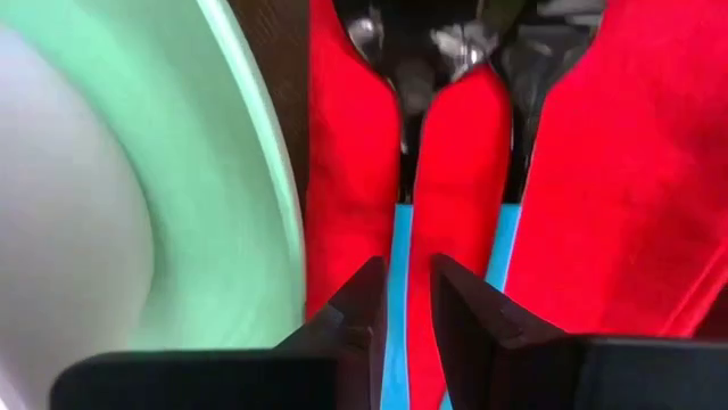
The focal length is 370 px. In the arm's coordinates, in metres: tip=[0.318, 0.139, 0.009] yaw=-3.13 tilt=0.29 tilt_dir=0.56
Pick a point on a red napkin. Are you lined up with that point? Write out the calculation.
Red napkin: at (455, 216)
Spot straight below the gripper: (407, 261)
Gap right in the image ≈ 0.012 m
Gap up in the image ≈ 0.016 m
Image right, in the arm's axes = (cos(yaw), sin(yaw)) = (cos(-3.13), sin(-3.13)) = (-1.000, -0.012)
Image up, in the arm's axes = (-sin(yaw), cos(yaw)) = (0.012, -1.000)
Move = gap right · image right + gap up · image up = 0.012 · (-1.000, -0.012) + 0.016 · (0.012, -1.000) = (-0.012, -0.016) m
Goal = tip + move = (0.318, 0.139) + (-0.012, -0.016) = (0.306, 0.123) m
Distance to move = √((-0.012)² + (-0.016)²) = 0.02000 m
Lined up (within 0.02 m)? 0.02000 ≥ 0.02, so no
